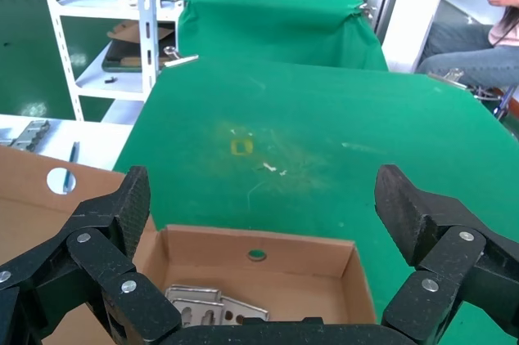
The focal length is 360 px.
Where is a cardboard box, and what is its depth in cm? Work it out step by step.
Position in the image: (304, 283)
Edges: (253, 304), (260, 232)
Size in the image = √((260 - 253)² + (304 - 232)²) = 72 px
True size ≈ 6.7 cm
Depth = focal length × true size / size in the image = 360 × 6.7 / 72 = 33.5 cm
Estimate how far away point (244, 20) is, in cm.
114.1
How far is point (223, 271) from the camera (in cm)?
34.7
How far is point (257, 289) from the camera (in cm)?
33.5
